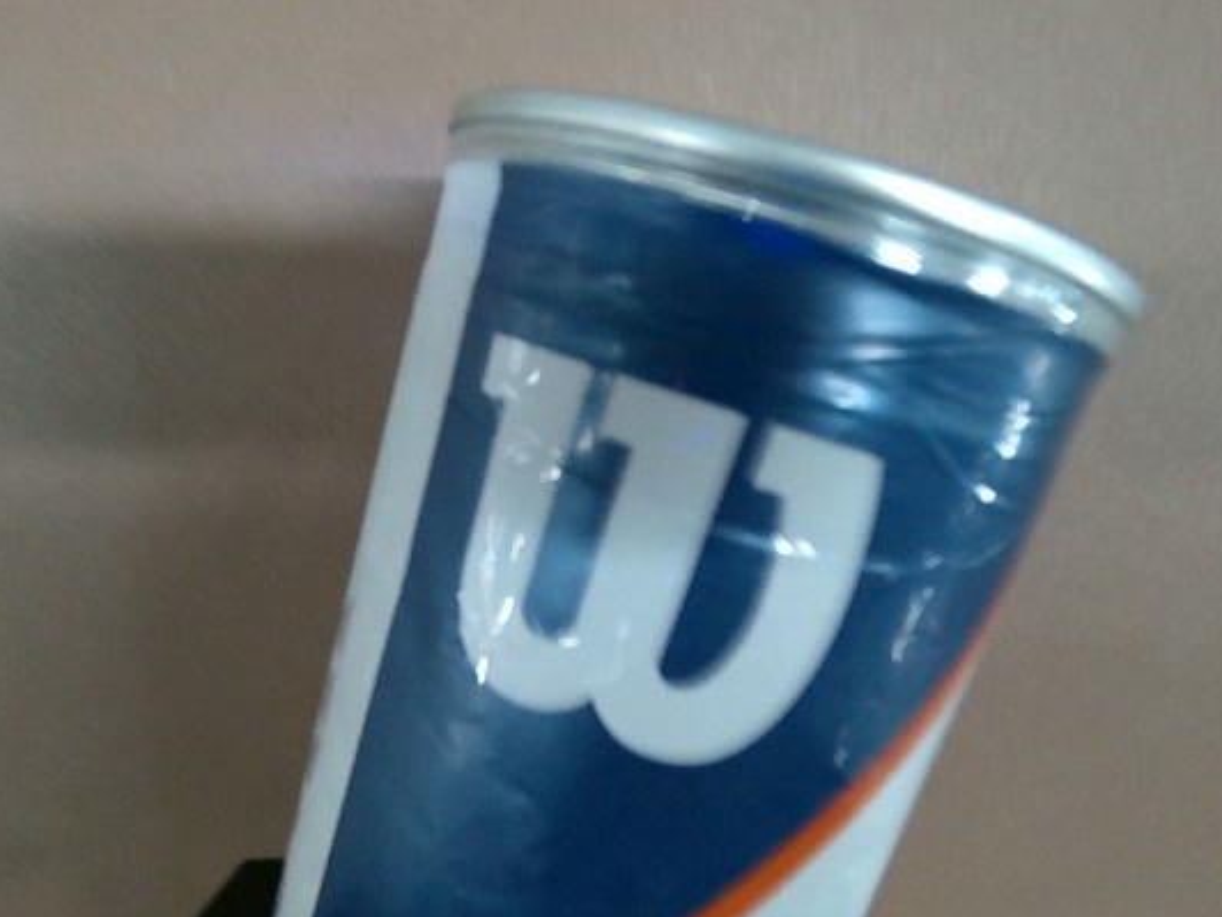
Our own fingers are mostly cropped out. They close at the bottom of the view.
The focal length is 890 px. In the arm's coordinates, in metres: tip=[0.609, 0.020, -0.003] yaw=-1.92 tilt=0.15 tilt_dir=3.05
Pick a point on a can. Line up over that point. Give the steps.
Can: pixel (743, 389)
Where the gripper would land: (523, 878)
Gap right in the image ≈ 0.026 m
Gap up in the image ≈ 0.092 m
Image right, in the arm's axes = (cos(yaw), sin(yaw)) = (cos(-1.92), sin(-1.92)) = (-0.342, -0.940)
Image up, in the arm's axes = (-sin(yaw), cos(yaw)) = (0.940, -0.342)
Move = gap right × image right + gap up × image up = 0.026 × (-0.342, -0.940) + 0.092 × (0.940, -0.342) = (0.078, -0.056) m
New position = tip + move = (0.609, 0.020) + (0.078, -0.056) = (0.687, -0.036) m
Distance to move = √(0.078² + (-0.056)²) = 0.096 m
Lined up already (within 0.02 m)? 0.096 ≥ 0.02, so no
